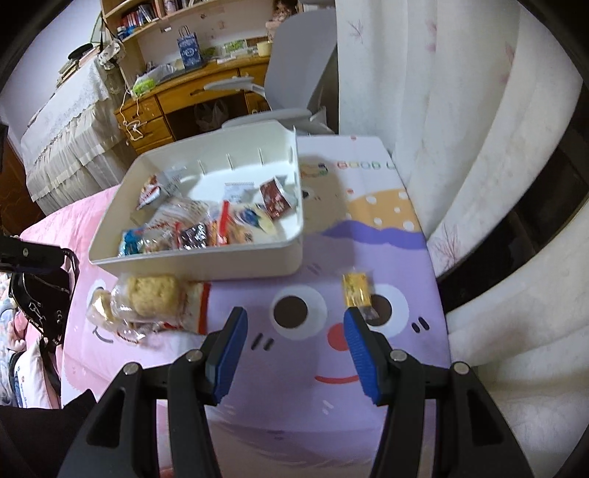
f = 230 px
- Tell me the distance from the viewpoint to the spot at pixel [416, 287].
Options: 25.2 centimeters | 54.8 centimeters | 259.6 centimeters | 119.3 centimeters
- 25.2 centimeters
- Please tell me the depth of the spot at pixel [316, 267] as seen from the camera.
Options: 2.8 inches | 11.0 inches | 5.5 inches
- 11.0 inches
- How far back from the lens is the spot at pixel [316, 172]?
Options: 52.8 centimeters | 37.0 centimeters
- 37.0 centimeters
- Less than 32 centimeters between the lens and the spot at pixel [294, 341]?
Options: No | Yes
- Yes
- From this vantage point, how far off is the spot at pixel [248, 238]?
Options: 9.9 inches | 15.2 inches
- 9.9 inches
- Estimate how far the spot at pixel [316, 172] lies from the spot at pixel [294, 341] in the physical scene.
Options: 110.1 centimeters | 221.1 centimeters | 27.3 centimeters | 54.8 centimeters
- 27.3 centimeters
